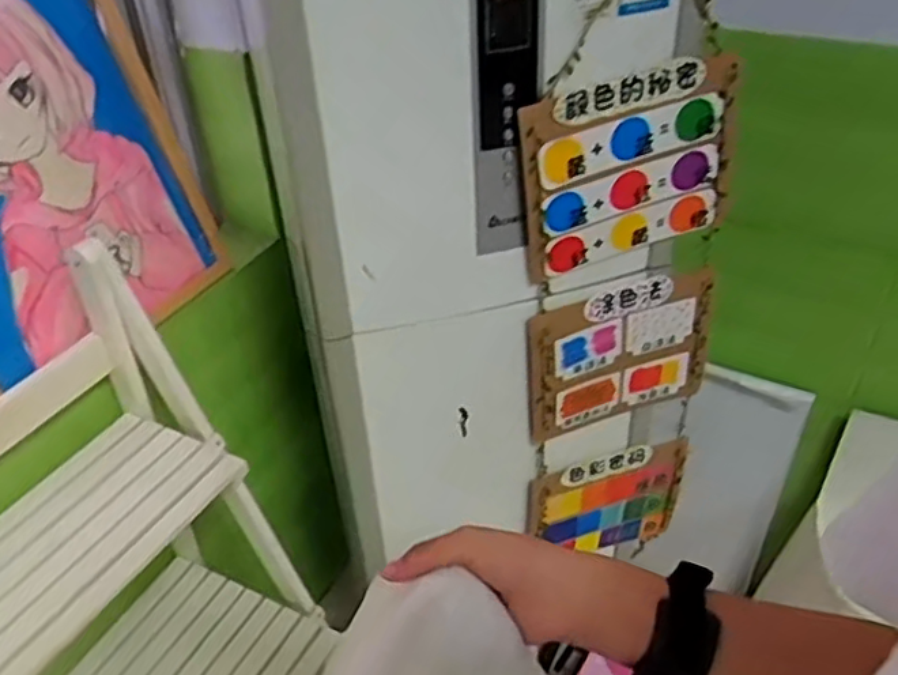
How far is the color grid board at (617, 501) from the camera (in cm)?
144.0
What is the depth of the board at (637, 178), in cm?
106.5
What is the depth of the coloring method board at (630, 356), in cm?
123.7
